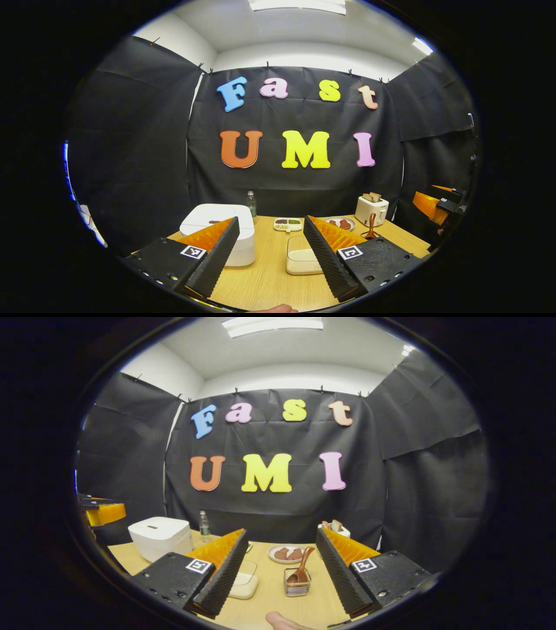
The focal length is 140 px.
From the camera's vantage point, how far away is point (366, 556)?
0.076m

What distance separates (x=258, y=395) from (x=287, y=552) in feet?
4.726

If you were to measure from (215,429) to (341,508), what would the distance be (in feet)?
4.061

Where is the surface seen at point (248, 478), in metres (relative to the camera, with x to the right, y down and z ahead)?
(-0.234, 0.016, 1.009)

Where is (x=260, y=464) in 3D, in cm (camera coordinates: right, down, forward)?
(-14.6, -10.1, 102.5)

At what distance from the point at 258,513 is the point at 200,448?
78.4 cm

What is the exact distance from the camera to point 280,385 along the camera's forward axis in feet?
4.341

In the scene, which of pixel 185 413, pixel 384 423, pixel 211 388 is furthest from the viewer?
pixel 211 388

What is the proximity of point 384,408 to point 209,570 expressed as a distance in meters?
1.393

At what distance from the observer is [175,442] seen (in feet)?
3.224

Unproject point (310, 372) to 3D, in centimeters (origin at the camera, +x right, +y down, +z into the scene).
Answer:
(41.4, -162.1, 136.1)

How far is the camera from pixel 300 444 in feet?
3.373

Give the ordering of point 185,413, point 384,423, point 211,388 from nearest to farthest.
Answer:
point 384,423
point 185,413
point 211,388

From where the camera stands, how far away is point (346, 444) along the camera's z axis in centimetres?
96.2

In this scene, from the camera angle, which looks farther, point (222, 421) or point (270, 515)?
point (222, 421)

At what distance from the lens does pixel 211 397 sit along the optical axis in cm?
110.2

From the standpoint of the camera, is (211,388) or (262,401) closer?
(262,401)

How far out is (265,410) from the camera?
3.588ft

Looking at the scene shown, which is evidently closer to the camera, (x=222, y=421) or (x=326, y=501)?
(x=326, y=501)

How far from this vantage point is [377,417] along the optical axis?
92.1cm

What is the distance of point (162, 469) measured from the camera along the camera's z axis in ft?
2.760

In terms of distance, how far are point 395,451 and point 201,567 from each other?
1154 mm

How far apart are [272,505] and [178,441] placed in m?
1.068
